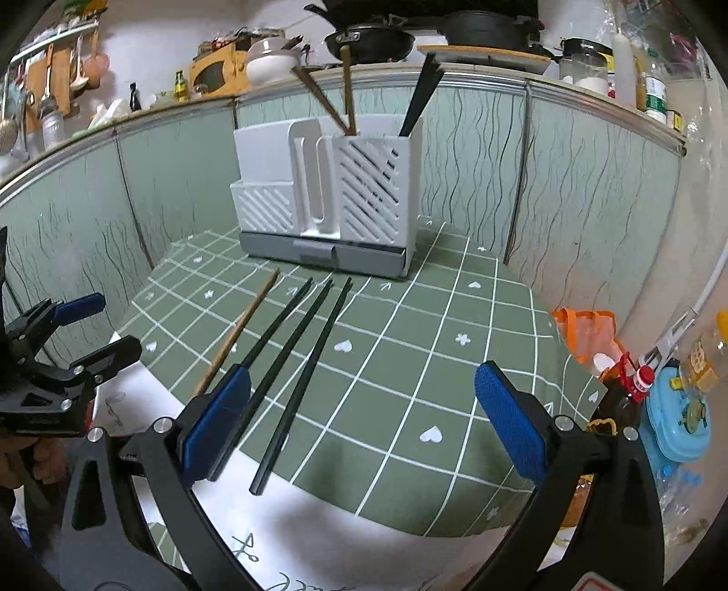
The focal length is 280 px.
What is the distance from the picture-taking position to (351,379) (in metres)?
0.217

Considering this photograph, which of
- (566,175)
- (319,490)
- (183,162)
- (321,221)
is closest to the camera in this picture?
(319,490)

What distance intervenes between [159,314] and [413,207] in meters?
0.335

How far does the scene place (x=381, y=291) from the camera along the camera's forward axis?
0.309 meters

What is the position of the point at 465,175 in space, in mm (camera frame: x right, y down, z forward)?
(246, -273, 591)

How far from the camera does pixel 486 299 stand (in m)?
0.293

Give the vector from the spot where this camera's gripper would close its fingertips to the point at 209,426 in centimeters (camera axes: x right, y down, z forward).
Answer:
(-4.9, 0.6, -5.9)

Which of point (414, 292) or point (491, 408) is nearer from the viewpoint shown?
point (491, 408)

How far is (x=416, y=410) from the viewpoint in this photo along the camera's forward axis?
19.2cm

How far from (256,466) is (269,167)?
322 millimetres

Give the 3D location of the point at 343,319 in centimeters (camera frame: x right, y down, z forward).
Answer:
(-1.7, 2.9, 27.4)

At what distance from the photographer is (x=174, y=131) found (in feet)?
1.968

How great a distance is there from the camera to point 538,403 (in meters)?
0.076

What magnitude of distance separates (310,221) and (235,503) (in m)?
0.309

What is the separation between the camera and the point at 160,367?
0.727ft

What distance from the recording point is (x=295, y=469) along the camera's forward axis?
15.6 cm

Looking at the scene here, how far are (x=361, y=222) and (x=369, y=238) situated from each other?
0.070 feet

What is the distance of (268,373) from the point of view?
218 millimetres

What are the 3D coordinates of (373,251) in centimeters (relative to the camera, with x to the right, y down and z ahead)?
(1.3, -4.3, 30.9)

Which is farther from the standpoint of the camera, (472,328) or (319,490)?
(472,328)

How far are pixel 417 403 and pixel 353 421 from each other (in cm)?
5.0

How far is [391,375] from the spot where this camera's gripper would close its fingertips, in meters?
0.099

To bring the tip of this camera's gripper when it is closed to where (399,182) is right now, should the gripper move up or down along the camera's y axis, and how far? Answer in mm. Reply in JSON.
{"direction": "up", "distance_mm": 145}

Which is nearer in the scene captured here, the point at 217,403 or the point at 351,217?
the point at 217,403

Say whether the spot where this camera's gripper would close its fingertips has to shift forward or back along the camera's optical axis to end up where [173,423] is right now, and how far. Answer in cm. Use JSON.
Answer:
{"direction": "back", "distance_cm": 6.5}

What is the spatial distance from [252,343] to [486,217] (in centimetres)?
59.6

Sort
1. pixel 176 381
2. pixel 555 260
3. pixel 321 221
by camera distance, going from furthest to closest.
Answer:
pixel 555 260
pixel 321 221
pixel 176 381
